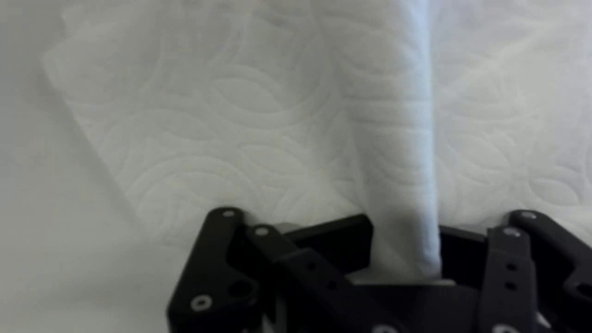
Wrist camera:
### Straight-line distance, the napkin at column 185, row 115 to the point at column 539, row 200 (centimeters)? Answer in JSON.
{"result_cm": 13.9}

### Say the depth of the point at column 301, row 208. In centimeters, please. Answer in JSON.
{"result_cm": 13.4}

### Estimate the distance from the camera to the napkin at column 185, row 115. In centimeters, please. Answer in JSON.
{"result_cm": 12.5}

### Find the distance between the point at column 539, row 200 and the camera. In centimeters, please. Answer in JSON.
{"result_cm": 13.1}

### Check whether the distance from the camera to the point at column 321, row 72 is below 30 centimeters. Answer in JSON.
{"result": true}

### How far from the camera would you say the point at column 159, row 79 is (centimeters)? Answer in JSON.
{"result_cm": 12.1}

